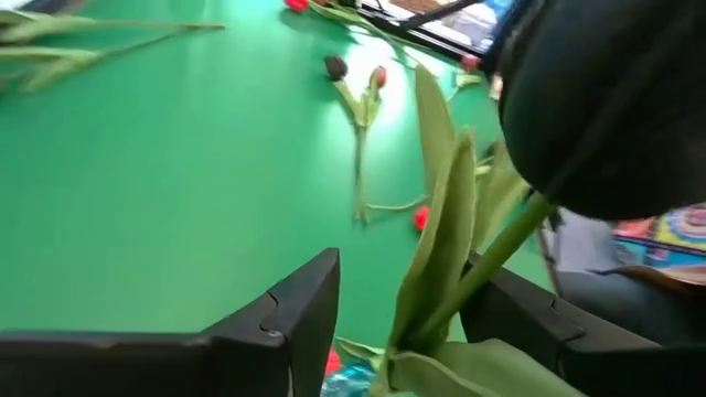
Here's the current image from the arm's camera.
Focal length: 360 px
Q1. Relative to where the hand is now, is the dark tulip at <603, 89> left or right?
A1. right

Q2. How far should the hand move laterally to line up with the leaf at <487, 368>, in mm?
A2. right 18

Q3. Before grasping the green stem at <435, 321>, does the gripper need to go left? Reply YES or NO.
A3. NO

